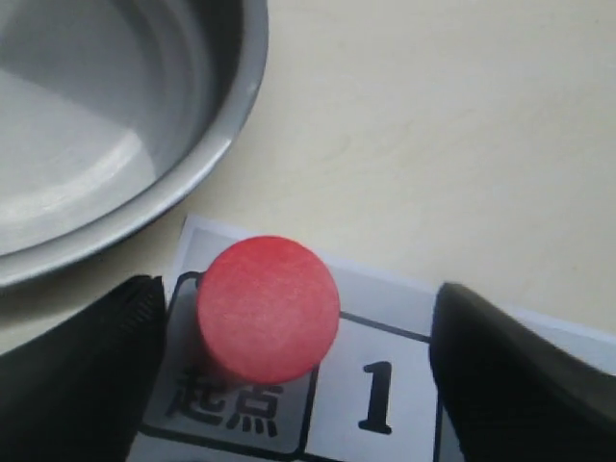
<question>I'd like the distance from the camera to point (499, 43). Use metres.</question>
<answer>0.237</answer>
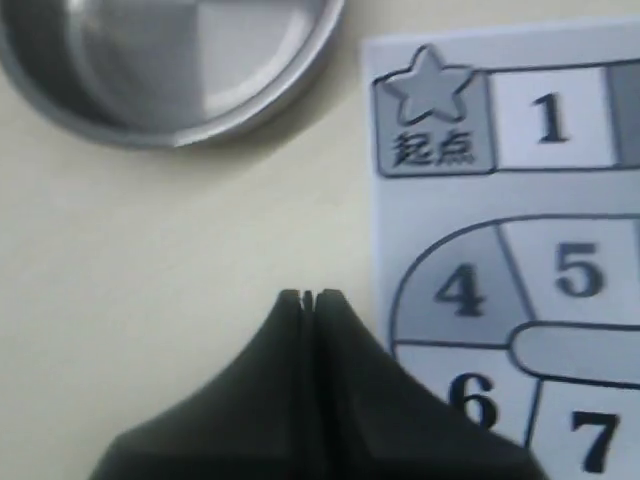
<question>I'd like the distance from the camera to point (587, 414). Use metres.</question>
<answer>0.193</answer>
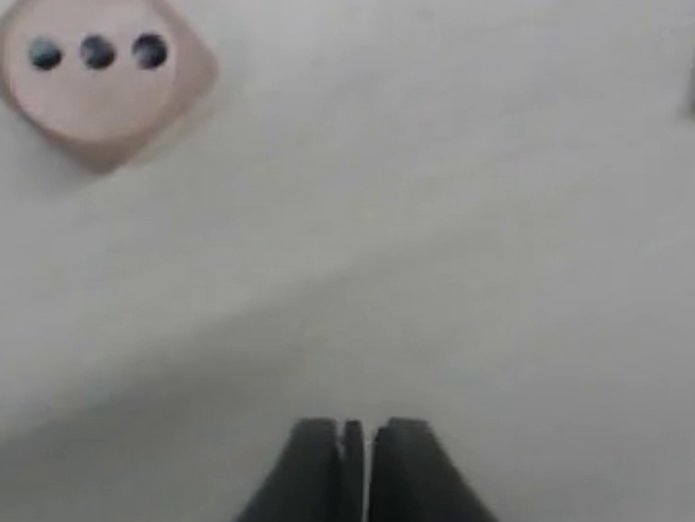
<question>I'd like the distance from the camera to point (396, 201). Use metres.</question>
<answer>0.200</answer>
